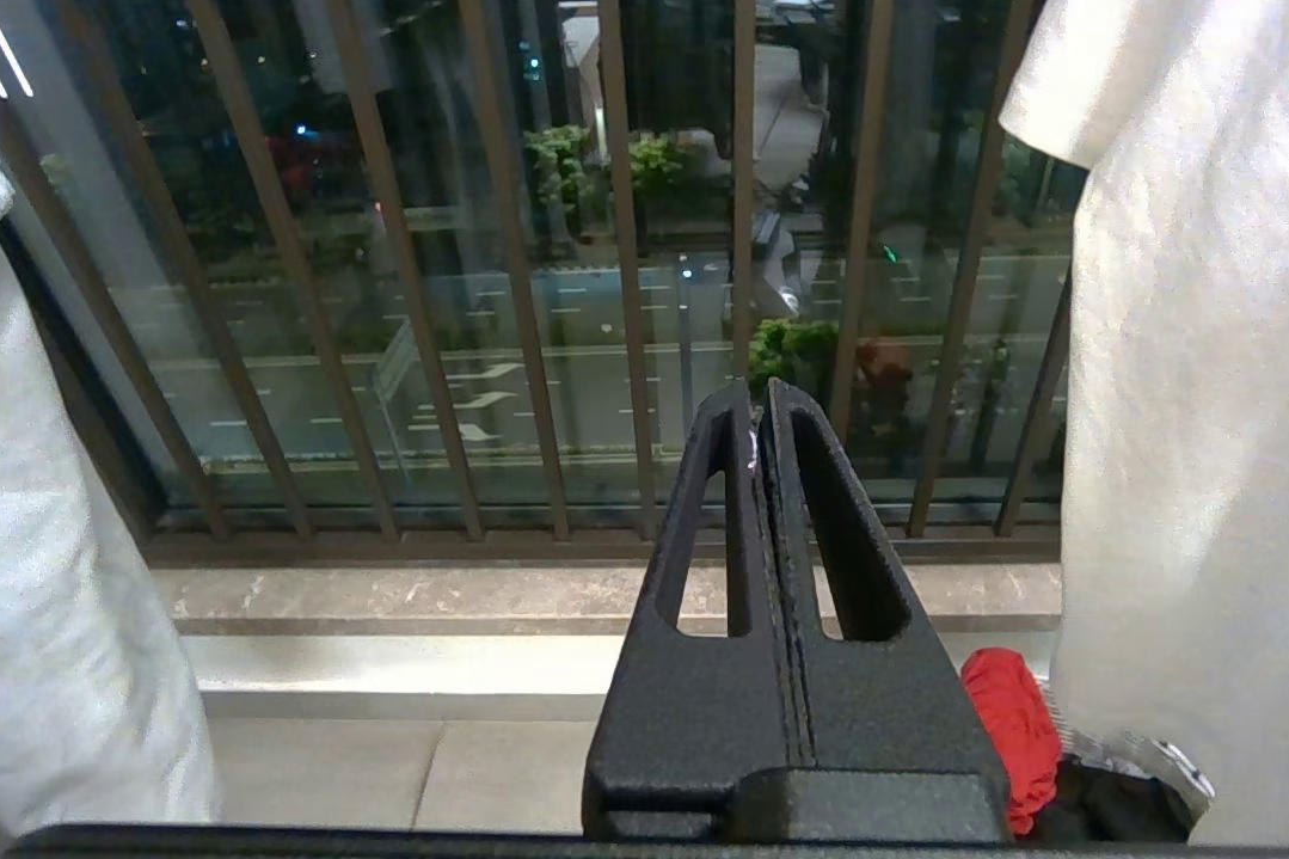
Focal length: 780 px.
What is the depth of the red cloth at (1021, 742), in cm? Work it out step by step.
Actual span: about 16.9 cm
Edge pixels: (990, 647), (1043, 805)
Span in pixels = sqrt((1043 - 990)^2 + (805 - 647)^2) = 167 px
Distance = focal length * actual span / span in pixels = 780 * 16.9 / 167 = 78.9 cm
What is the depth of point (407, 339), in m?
1.043
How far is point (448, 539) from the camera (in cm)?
119.3
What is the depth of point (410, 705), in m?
1.249
